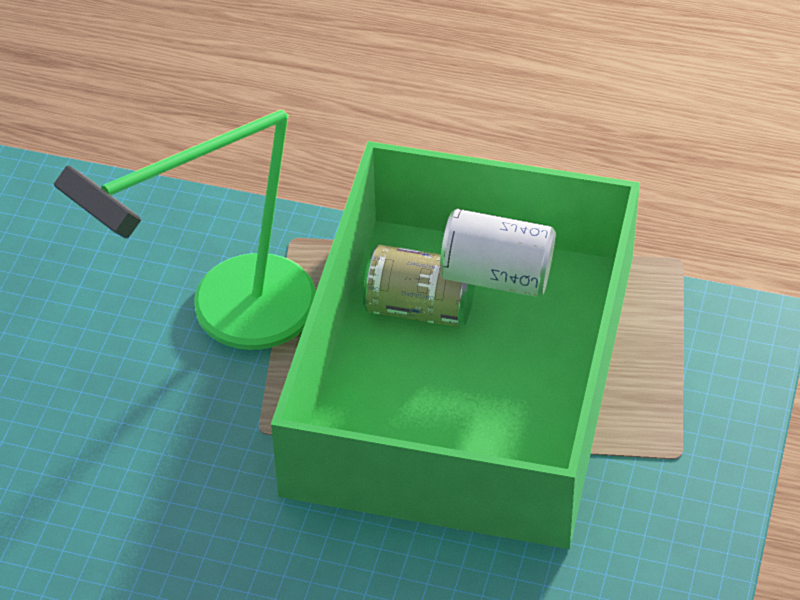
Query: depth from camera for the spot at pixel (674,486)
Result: 7.2 ft
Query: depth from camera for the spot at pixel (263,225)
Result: 7.5 ft
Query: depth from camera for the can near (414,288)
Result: 7.5 ft
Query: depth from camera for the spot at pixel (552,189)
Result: 7.7 ft
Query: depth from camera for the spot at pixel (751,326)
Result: 7.7 ft
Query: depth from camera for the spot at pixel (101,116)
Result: 12.5 ft
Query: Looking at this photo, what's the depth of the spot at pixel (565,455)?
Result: 7.3 ft
